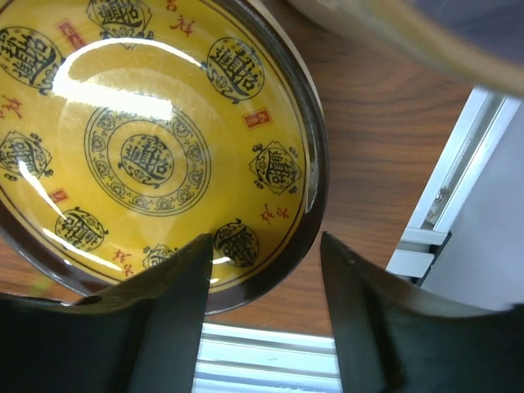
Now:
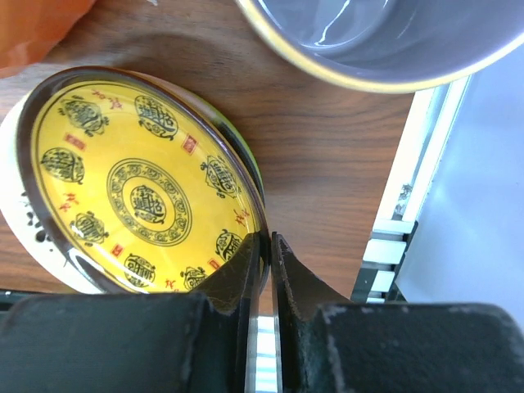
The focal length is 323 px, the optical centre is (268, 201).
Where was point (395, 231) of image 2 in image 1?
[424, 241]
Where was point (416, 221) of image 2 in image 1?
[449, 232]
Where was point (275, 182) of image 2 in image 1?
hidden
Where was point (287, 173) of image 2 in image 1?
hidden
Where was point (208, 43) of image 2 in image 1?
out of view
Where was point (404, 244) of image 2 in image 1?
[431, 256]
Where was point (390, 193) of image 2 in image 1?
[425, 200]
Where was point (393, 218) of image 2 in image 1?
[423, 226]
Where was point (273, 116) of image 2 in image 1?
hidden
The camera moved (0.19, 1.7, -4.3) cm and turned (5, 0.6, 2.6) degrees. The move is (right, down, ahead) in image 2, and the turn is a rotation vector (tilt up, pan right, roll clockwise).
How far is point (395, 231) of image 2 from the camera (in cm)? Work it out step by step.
Match in image 1: (424, 241)
Lens distortion: small
Corrected for the turn = (424, 241) rotated by (-5, -0.6, -2.6) degrees = (424, 263)
Shift in y = 263 - 231 = 32 px
Pixels from centre = 263 - 201 = 62 px
Depth = (focal length × move down - pixels from centre × move ahead) / shift = (323 × 1.7 - 62 × (-4.3)) / 32 = (549.1 - (-266.6)) / 32 = 815.7 / 32 = 25.5 cm
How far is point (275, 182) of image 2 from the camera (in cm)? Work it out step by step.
Match in image 1: hidden, so can't triangulate
Estimated depth ≈ 21.0 cm
